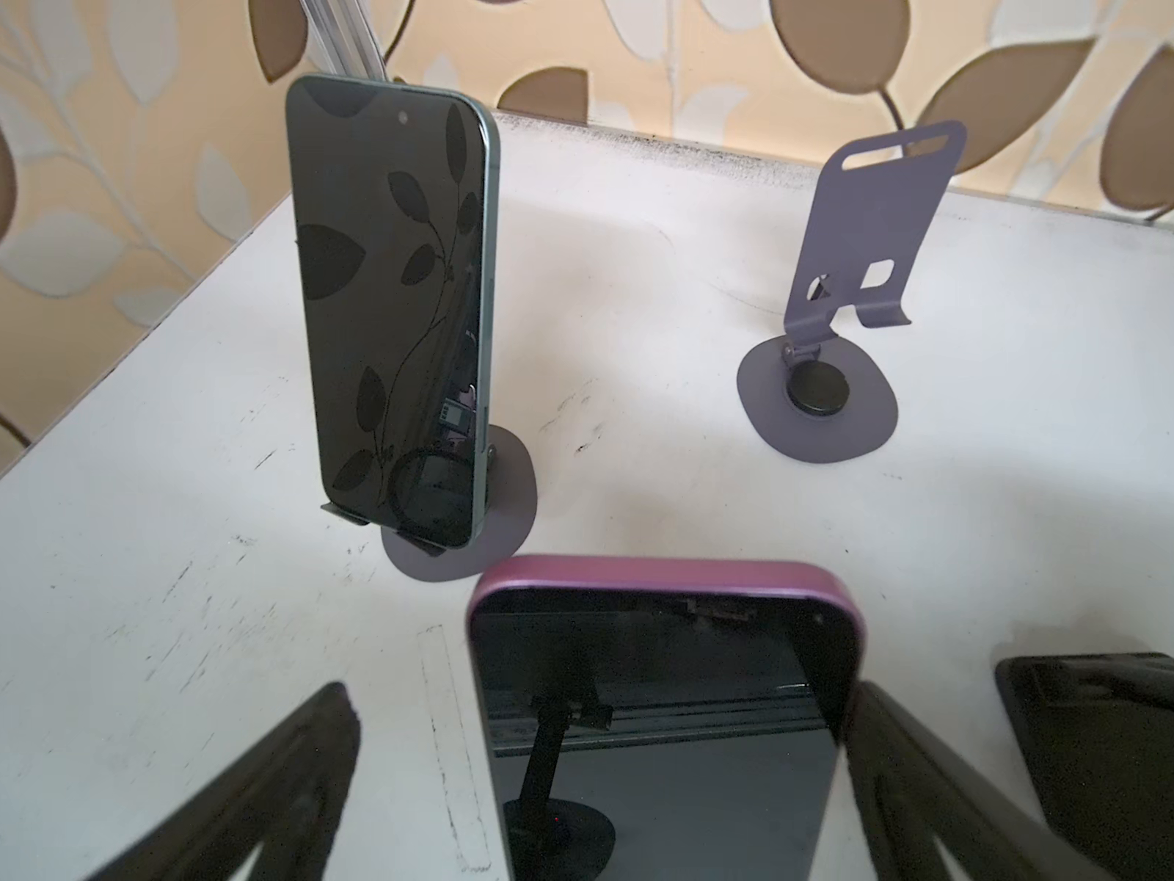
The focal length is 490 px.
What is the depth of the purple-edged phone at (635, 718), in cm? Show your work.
True size ≈ 6.8 cm
Edge pixels: (484, 718), (842, 718)
Apparent size = 842 − 484 = 358 px
Distance from the camera = focal length × true size / apparent size = 490 × 6.8 / 358 = 9.3 cm
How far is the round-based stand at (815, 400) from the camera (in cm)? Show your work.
True size ≈ 8.4 cm
Edge pixels: (740, 400), (895, 400)
Apparent size = 895 − 740 = 155 px
Distance from the camera = focal length × true size / apparent size = 490 × 8.4 / 155 = 26.6 cm
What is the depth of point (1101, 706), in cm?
19.5
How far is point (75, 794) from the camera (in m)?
0.209
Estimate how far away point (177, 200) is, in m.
0.399
